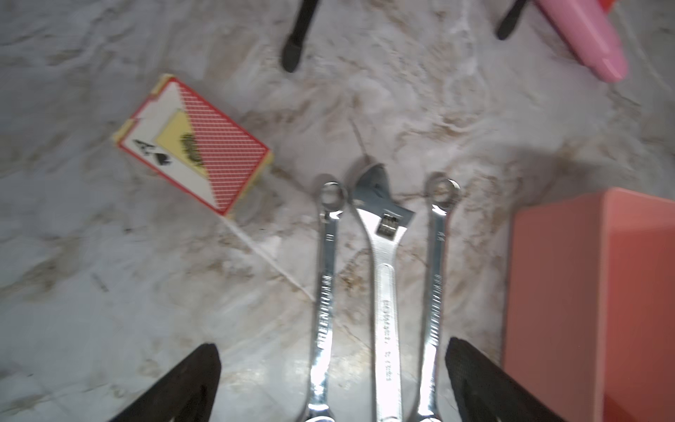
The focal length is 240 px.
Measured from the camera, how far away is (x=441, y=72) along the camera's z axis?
0.255 metres

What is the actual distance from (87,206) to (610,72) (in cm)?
55.1

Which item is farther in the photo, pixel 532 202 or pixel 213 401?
pixel 532 202

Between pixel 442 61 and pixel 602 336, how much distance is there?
26.5cm

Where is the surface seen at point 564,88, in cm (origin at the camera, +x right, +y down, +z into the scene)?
(28.5, -15.0, 29.2)

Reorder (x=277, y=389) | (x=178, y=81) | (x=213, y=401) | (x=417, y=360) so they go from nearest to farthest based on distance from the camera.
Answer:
(x=213, y=401), (x=178, y=81), (x=277, y=389), (x=417, y=360)

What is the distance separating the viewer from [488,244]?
0.842 ft

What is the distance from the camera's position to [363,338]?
222 millimetres

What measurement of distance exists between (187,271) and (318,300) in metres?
0.112

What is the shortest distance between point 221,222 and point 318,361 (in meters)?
0.143

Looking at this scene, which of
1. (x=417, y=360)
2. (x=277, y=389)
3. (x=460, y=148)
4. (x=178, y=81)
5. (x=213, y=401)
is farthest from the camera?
(x=460, y=148)

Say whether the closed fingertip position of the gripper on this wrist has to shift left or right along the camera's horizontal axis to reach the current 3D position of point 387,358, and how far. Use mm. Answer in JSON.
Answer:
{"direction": "right", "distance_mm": 50}

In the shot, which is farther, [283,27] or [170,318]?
[283,27]

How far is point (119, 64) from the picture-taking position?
19.0 cm

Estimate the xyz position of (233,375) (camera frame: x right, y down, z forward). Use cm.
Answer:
(-8.4, 12.3, 19.7)

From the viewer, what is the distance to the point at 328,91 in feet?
0.744

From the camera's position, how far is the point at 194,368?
0.261 ft

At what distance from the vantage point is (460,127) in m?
0.256

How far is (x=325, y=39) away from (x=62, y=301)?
29.8 cm

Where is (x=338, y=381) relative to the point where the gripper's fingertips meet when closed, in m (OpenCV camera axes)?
(0.005, 0.088, 0.120)

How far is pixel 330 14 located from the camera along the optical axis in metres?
0.232

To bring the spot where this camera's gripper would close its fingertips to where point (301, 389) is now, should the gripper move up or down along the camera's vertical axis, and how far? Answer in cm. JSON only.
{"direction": "down", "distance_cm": 9.0}

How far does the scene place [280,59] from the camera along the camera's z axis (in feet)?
0.700

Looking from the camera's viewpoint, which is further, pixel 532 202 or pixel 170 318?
pixel 532 202

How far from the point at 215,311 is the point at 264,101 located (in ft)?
0.575

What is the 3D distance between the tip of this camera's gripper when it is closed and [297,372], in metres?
0.140

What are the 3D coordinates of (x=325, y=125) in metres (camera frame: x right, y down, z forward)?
(-0.008, -0.082, 0.225)
